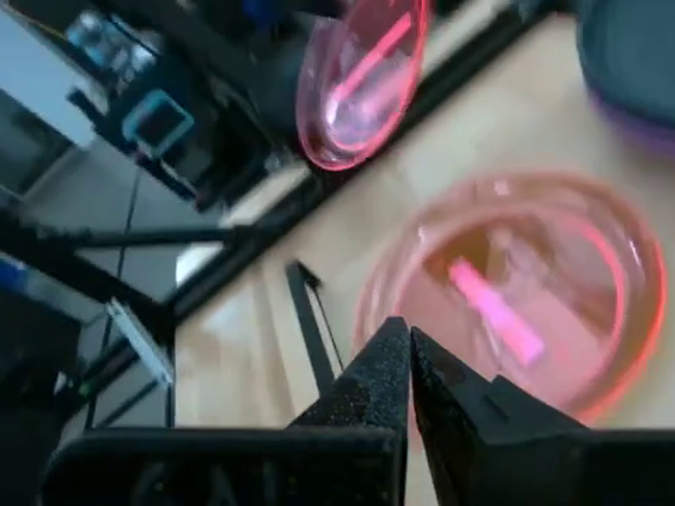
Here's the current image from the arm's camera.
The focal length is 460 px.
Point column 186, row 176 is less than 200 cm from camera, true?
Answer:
No.
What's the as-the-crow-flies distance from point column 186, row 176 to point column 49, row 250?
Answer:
227.3 cm.
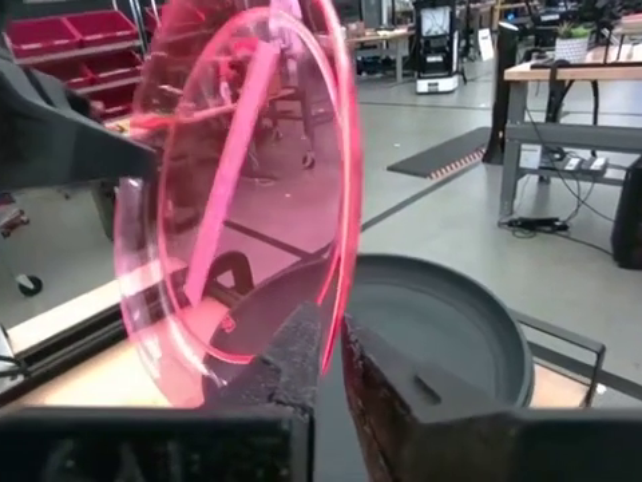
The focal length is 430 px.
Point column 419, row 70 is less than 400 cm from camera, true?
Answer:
No.
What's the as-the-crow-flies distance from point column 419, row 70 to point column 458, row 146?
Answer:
208.4 cm.
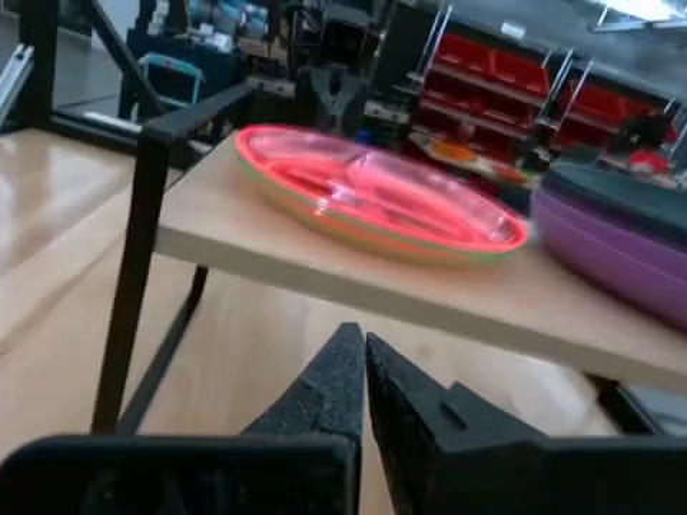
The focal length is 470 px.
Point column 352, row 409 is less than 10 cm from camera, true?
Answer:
Yes.
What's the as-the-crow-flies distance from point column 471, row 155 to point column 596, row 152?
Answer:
113.0 cm.
